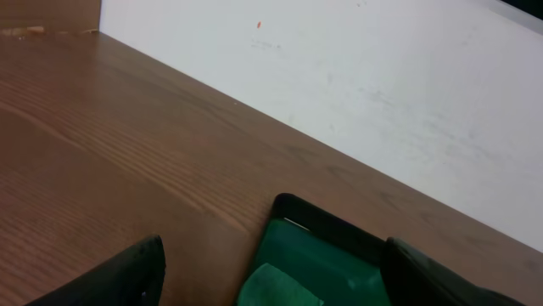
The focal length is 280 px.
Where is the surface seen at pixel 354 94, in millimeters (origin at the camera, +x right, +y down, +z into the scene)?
(170, -123, 581)

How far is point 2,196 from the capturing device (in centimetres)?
24.1

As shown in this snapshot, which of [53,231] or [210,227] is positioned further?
[210,227]

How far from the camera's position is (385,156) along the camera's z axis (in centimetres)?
62.0

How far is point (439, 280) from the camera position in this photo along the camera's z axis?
6.5 cm

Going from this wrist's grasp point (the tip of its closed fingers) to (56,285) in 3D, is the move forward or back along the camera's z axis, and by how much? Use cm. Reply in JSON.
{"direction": "forward", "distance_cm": 11.1}

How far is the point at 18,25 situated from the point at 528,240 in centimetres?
113.4

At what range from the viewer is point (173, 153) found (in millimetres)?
392

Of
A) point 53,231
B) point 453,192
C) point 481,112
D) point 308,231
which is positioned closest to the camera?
point 53,231

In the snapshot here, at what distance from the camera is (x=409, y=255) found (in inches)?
3.08

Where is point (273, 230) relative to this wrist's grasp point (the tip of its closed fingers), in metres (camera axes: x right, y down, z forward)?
(0.001, 0.059, 0.236)

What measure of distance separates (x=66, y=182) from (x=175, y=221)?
0.116 meters

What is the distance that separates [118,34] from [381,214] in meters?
0.699

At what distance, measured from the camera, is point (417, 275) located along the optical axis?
0.073 metres

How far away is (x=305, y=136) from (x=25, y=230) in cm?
50.7

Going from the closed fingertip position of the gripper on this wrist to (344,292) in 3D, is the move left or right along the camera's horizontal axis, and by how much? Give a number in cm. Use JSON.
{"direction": "right", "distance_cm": 7.8}

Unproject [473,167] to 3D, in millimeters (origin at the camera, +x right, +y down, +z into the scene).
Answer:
(430, 31, 589)

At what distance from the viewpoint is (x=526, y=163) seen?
0.563 m

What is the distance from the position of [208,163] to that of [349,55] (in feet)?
1.173

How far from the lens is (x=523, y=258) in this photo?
588 millimetres

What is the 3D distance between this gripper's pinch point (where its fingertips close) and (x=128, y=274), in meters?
0.044

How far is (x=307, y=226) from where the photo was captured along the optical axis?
0.359 metres

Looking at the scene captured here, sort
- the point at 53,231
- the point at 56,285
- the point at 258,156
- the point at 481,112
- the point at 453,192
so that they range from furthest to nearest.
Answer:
the point at 453,192 > the point at 481,112 > the point at 258,156 > the point at 53,231 > the point at 56,285

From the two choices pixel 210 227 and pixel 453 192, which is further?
pixel 453 192

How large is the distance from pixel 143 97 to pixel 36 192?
10.66 inches

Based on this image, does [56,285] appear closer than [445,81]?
Yes

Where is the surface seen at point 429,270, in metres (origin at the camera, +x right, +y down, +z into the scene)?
(0.040, 0.030, 0.069)
